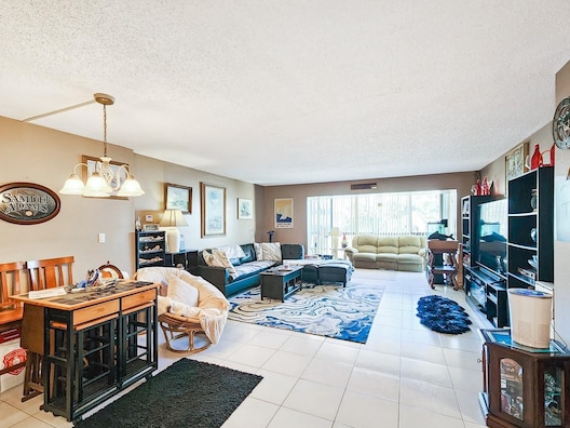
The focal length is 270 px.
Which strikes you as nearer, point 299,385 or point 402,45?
point 402,45

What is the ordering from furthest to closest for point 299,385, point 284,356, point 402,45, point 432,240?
point 432,240, point 284,356, point 299,385, point 402,45

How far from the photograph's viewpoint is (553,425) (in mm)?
1678

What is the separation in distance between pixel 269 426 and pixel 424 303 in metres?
3.60

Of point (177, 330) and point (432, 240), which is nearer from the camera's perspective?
point (177, 330)

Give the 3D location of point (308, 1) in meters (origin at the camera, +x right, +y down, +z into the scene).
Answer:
(0.12, -1.07, 1.47)

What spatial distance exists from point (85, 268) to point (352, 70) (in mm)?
3812

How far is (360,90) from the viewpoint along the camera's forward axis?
2.47 meters

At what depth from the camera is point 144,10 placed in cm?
151

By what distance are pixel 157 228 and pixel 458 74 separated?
4366 mm

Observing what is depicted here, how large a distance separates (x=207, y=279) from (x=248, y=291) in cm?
97

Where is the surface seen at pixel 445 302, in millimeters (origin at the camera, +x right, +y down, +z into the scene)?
(2640, 1470, 4487)

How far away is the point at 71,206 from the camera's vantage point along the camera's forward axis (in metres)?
3.36

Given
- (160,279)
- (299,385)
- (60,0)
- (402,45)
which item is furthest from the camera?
(160,279)

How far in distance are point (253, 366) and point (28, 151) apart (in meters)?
3.35

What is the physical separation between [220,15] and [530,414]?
3.03 meters

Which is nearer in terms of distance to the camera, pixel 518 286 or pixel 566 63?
pixel 566 63

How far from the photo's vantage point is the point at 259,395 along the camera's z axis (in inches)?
84.2

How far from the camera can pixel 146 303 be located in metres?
2.47

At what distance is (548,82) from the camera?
2383 millimetres

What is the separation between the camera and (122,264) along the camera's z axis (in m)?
3.94

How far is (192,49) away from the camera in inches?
72.8

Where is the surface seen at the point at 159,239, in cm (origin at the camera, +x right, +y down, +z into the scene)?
(-210, 44, 450)
